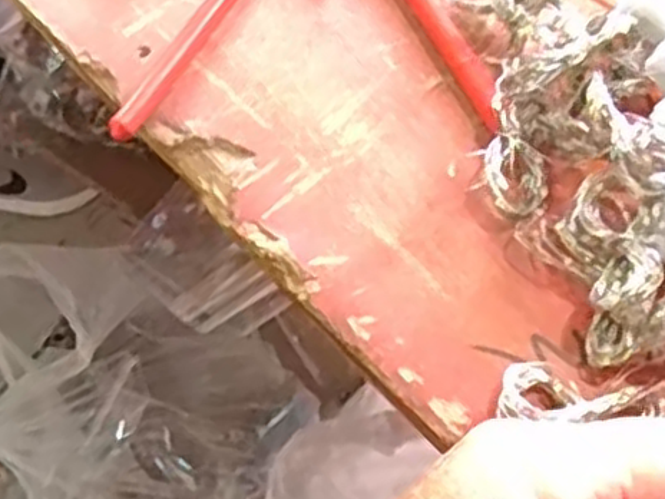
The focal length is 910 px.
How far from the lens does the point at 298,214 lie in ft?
0.95

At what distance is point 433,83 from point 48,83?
513 millimetres

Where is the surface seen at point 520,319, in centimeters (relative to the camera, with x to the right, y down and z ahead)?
(5.5, 2.0, 26.3)

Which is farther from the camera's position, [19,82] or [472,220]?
[19,82]

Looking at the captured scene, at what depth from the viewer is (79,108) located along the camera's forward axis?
71.5cm

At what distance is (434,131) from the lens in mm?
303

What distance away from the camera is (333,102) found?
12.36 inches

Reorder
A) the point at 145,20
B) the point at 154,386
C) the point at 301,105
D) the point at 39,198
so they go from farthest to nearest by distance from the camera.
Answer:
the point at 39,198 > the point at 154,386 > the point at 145,20 > the point at 301,105

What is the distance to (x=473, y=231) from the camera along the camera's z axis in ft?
0.92

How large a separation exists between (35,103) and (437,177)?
1.728 ft

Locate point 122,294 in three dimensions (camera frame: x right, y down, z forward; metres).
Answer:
(-0.146, 0.031, 0.629)

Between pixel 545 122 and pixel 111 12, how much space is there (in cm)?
17.4

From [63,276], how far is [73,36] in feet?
0.95

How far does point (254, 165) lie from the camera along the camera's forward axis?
0.30m

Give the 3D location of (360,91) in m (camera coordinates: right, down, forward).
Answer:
(0.010, -0.056, 0.316)

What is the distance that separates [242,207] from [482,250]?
3.06 inches

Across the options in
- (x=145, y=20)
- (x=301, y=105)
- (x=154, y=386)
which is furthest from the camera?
(x=154, y=386)

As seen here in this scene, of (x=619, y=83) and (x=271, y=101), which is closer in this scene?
(x=619, y=83)

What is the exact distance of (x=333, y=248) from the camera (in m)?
0.28

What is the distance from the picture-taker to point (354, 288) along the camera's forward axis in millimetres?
273

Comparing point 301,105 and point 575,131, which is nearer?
point 575,131

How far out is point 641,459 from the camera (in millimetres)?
173

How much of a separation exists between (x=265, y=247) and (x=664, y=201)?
11.8 centimetres
